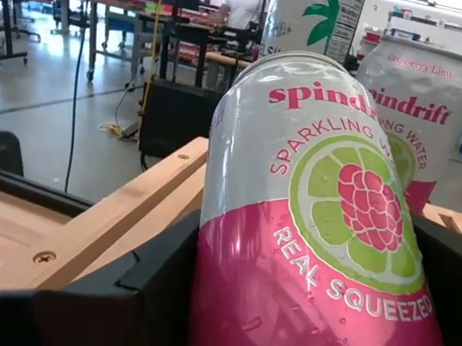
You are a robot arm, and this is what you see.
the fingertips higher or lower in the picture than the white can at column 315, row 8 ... Lower.
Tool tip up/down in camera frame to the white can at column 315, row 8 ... Up.
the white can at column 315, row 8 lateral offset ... Right by 1.3 centimeters.
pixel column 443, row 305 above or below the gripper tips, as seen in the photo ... Below.
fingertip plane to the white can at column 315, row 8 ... 11.5 centimeters.
